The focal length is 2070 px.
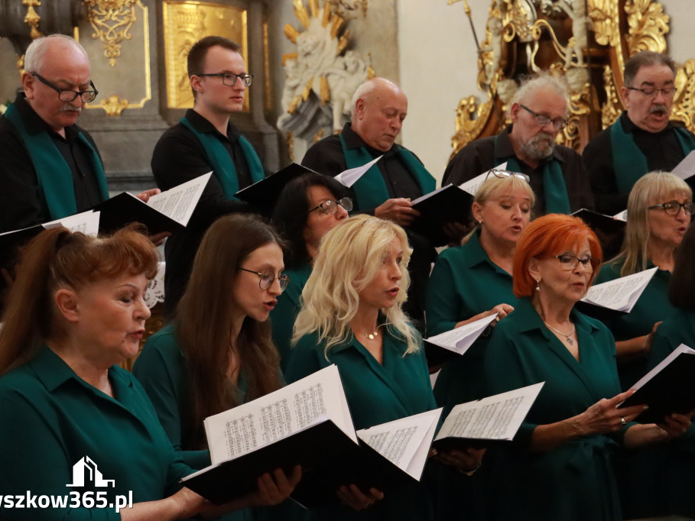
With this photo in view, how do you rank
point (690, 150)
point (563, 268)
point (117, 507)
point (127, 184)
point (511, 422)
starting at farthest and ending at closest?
1. point (127, 184)
2. point (690, 150)
3. point (563, 268)
4. point (511, 422)
5. point (117, 507)

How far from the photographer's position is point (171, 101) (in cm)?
2105

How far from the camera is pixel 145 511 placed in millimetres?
4585

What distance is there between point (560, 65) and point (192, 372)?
32.7 feet

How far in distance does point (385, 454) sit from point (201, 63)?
4.23m

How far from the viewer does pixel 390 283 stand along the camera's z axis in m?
6.48

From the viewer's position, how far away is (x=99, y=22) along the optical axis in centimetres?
2086

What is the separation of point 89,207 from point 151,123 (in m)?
12.4

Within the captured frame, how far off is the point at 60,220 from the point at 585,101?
8658 millimetres

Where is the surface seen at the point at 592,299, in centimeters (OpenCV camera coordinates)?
(94, 15, 792)

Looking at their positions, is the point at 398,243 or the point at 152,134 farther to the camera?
the point at 152,134

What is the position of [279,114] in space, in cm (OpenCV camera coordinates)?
(-74, -158, 2240)

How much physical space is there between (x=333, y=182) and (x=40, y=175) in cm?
114

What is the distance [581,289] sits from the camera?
22.6 ft

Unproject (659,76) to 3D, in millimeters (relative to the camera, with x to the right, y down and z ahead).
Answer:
(1569, -925, 10395)

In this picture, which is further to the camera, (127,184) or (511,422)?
(127,184)

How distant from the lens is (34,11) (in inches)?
787

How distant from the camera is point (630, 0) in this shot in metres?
14.6

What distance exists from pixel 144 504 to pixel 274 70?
59.4 feet

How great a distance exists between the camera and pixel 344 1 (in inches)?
800

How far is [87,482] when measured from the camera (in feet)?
14.7

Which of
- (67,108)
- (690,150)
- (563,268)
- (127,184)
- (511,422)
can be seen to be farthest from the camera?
(127,184)

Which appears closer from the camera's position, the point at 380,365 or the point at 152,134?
the point at 380,365
